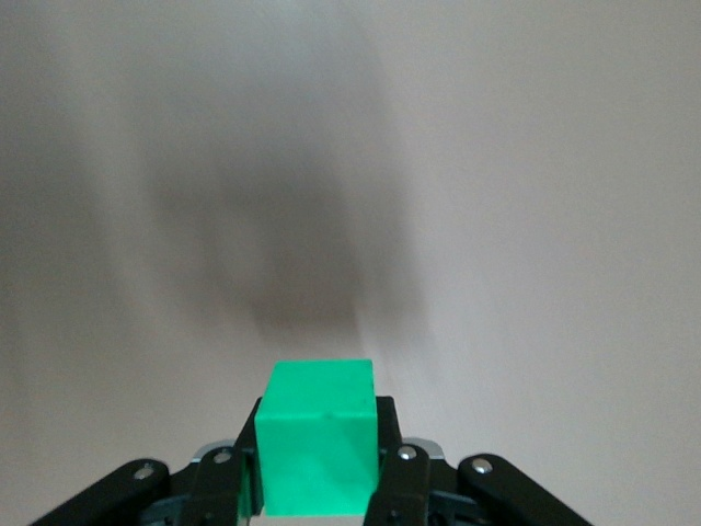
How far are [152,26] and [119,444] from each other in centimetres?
21.1

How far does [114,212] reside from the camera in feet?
0.691

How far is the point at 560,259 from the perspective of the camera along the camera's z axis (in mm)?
216

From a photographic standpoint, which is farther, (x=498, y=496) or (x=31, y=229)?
(x=31, y=229)

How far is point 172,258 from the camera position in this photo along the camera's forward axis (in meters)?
0.212

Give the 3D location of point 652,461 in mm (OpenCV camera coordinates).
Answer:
(157, 104, 221)

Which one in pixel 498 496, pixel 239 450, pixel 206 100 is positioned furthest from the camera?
pixel 206 100

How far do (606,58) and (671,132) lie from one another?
0.050 meters

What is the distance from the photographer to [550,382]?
8.59 inches

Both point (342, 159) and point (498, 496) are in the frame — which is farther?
point (342, 159)

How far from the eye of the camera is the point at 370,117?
211 millimetres

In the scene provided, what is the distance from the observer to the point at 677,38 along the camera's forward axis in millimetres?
212

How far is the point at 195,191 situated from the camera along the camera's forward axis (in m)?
0.211

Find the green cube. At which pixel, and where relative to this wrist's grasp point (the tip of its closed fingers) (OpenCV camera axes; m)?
(315, 439), offset (0.000, -0.010, -0.045)

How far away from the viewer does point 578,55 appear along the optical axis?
0.212m

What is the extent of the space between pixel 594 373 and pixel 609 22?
178 mm

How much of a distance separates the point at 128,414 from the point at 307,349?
98mm

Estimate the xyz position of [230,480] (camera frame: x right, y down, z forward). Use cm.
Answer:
(-3.0, 5.4, 10.4)
